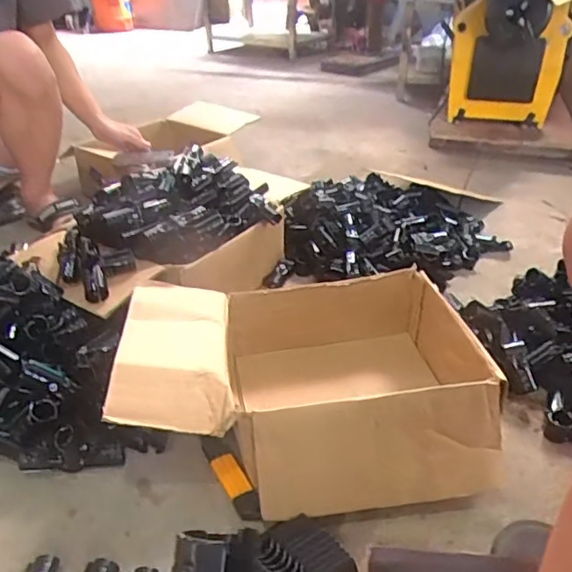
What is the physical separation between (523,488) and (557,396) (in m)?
0.170

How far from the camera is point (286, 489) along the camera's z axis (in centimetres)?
66.2

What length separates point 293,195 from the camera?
1.263 m

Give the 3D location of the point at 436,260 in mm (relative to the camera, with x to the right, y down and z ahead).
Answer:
(304, -51, 1144)

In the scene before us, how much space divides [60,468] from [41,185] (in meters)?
0.920

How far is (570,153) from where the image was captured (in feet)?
5.789

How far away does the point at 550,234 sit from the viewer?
1.312 m

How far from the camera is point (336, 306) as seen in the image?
0.940 metres

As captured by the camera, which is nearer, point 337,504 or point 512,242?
point 337,504

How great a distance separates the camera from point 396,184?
4.673 ft

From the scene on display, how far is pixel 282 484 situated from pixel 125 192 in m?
0.645

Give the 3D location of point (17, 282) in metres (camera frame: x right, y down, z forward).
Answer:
(-0.428, -0.006, 0.903)

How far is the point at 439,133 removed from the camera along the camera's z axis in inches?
72.00

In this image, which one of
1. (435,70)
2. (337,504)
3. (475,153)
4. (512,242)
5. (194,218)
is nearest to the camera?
(337,504)

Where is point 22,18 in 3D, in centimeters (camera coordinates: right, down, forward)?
(-82.4, -83.5, 176.9)

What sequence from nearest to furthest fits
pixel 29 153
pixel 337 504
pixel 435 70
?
pixel 337 504, pixel 29 153, pixel 435 70

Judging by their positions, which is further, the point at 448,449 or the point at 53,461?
the point at 53,461

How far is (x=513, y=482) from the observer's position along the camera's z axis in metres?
0.737

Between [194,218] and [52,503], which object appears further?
[194,218]

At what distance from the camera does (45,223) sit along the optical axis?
1.477m

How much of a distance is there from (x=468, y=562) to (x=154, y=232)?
695 millimetres

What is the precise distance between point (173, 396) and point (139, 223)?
44.7 cm

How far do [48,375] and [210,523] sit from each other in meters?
0.297
